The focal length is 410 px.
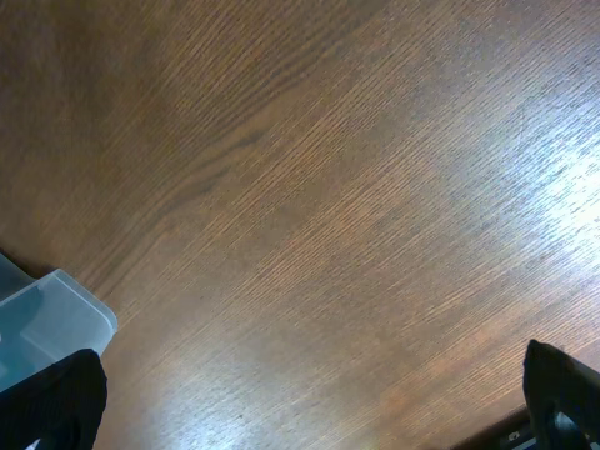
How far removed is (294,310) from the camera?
0.320 meters

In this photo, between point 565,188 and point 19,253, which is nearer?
point 565,188

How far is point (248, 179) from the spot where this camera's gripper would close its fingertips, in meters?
0.201

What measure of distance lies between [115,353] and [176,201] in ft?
0.522

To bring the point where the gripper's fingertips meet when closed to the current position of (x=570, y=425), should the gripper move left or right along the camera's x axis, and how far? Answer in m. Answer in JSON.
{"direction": "right", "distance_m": 0.054}

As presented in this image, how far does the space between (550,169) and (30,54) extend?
1.138ft

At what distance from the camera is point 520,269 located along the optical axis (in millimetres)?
291

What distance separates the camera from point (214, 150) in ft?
0.903

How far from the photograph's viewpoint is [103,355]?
0.354 m

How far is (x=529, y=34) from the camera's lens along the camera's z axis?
0.768ft

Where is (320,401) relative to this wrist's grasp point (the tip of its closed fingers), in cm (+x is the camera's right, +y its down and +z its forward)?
(1.9, 12.0, 25.9)

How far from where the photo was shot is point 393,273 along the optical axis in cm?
30.0

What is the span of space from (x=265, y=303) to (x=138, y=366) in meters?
0.137

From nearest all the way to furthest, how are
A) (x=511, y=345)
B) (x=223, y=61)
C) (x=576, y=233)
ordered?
(x=223, y=61), (x=576, y=233), (x=511, y=345)

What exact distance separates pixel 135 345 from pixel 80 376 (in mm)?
286

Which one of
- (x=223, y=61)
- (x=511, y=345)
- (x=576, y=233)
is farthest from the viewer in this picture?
(x=511, y=345)

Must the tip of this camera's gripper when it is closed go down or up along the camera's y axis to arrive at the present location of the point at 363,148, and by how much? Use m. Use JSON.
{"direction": "up", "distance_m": 0.085}

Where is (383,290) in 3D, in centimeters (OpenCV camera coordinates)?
(6.3, 4.9, 30.7)

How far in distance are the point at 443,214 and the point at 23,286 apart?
0.329 m

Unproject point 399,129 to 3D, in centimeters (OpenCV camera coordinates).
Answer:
(6.4, -6.1, 26.1)

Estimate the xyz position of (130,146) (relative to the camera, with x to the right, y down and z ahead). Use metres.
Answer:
(-0.117, -0.054, 0.279)

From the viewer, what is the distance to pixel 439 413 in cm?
34.8

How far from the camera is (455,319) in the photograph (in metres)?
0.311

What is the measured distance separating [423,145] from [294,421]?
0.870 ft

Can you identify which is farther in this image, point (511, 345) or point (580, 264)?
point (511, 345)

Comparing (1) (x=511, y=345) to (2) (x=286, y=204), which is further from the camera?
(1) (x=511, y=345)

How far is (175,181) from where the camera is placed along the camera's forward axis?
0.939 feet
